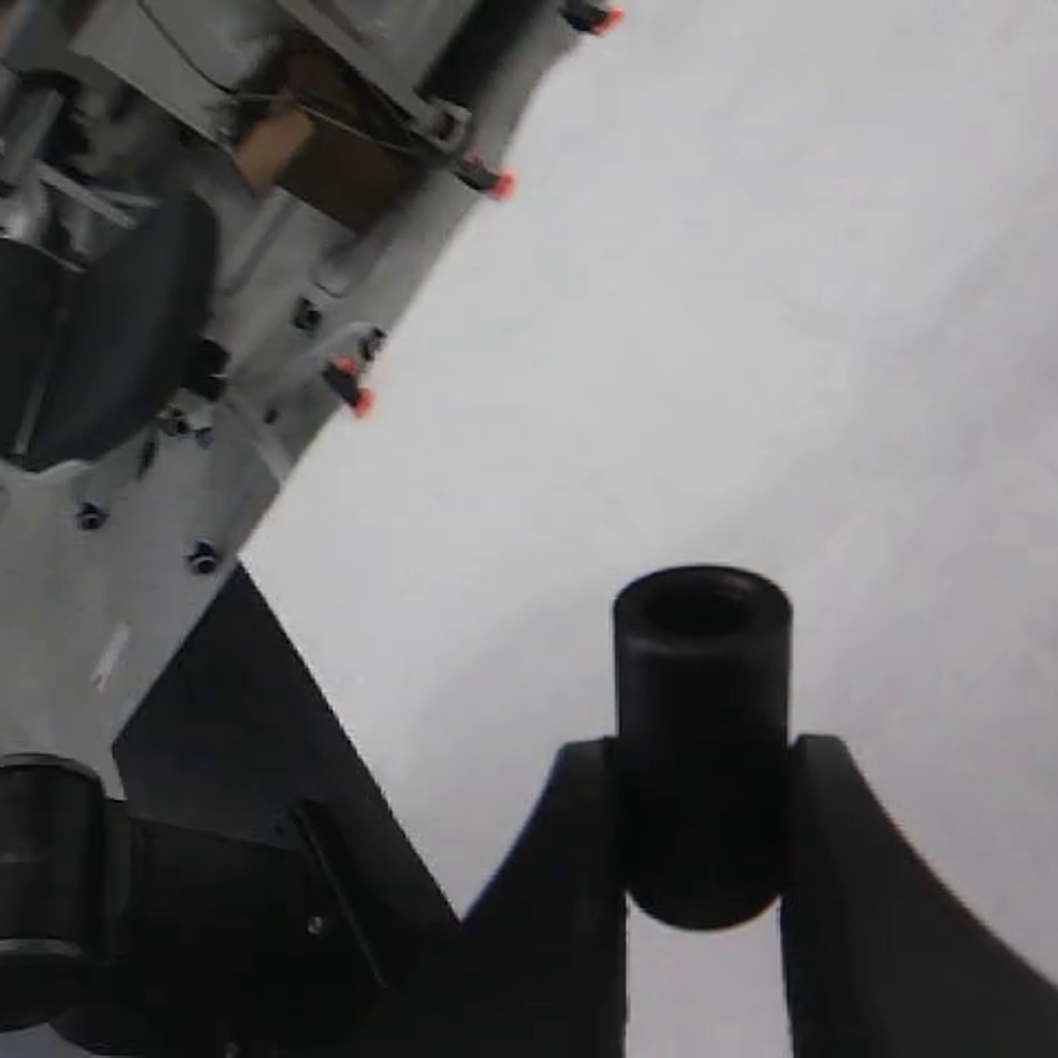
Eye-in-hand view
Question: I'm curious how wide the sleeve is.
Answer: About 1.7 centimetres

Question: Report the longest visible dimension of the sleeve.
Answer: About 3.6 centimetres

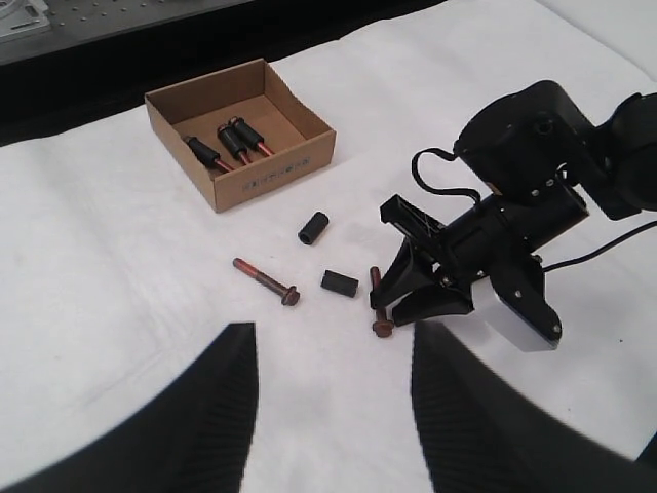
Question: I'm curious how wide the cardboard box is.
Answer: About 16.1 centimetres

